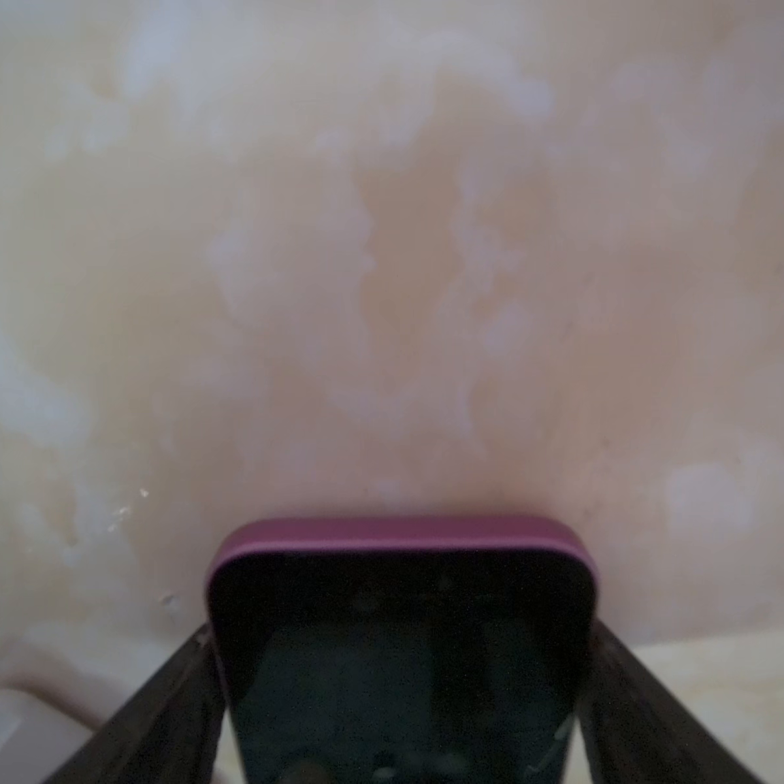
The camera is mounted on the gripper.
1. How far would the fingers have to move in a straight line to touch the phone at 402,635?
17 millimeters
